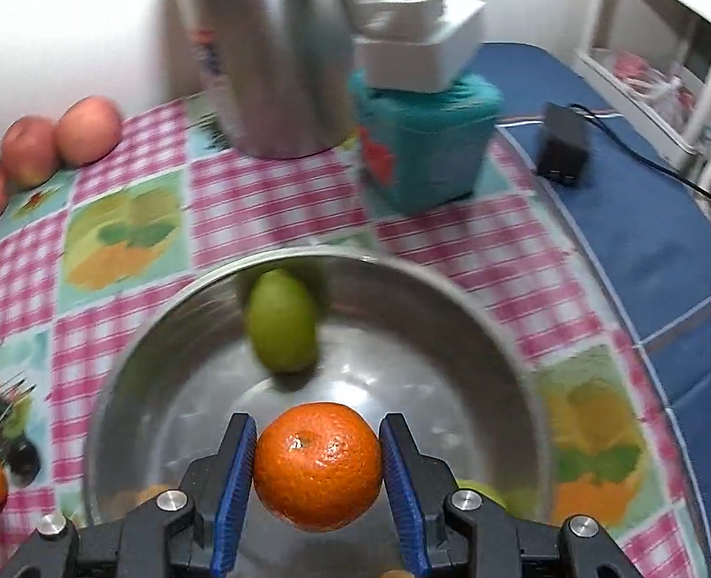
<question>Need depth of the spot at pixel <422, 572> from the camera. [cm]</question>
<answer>Roughly 5.9 centimetres.</answer>
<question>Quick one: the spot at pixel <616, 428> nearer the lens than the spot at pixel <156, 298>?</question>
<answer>Yes.</answer>
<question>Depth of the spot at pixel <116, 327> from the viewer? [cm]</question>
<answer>Roughly 23.8 centimetres.</answer>
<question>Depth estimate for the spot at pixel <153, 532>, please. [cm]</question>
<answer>Roughly 5.7 centimetres.</answer>
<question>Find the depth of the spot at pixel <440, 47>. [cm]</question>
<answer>Roughly 17.9 centimetres.</answer>
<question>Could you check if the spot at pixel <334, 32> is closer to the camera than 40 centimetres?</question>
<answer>Yes.</answer>
